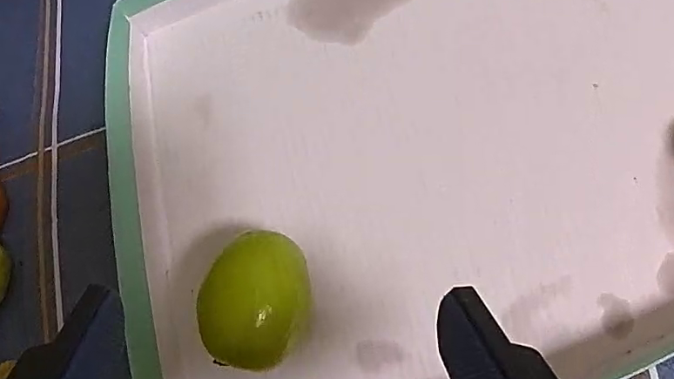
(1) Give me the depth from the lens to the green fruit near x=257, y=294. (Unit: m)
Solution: 0.174m
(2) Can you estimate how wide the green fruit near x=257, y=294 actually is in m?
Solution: 0.038m
